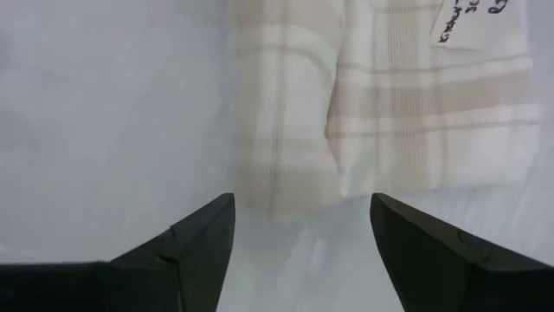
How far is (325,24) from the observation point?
16.2cm

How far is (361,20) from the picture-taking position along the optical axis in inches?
6.62

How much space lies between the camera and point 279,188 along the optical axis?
0.522ft

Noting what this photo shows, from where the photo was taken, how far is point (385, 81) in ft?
0.561

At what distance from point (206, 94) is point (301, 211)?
9.0cm

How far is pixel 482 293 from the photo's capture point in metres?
0.058

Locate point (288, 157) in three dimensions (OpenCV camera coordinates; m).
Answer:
(0.005, 0.000, 0.158)

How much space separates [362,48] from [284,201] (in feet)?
0.334

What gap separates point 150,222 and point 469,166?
0.632ft

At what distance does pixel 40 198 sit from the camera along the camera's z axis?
0.167 metres

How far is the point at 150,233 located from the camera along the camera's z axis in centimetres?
16.6

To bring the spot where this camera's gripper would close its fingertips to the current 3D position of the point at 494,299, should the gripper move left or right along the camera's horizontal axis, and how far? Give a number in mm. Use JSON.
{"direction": "right", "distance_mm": 32}

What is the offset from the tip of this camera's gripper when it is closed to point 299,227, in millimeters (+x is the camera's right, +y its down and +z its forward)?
(1, 23, 58)

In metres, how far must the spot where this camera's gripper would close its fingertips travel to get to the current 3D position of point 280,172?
0.051

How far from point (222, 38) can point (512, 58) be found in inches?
7.00

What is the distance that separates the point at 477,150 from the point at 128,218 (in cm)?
21.1

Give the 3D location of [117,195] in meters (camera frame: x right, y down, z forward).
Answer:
(-0.097, 0.022, 0.167)

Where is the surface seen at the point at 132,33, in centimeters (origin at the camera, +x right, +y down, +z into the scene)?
(-9.0, -7.6, 17.0)

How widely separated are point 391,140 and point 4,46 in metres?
0.240

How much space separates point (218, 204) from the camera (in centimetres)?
9.4

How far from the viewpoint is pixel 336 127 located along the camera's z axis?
0.544ft

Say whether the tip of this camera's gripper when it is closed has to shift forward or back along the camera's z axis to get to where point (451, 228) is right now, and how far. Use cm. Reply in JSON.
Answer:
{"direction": "back", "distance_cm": 3.1}
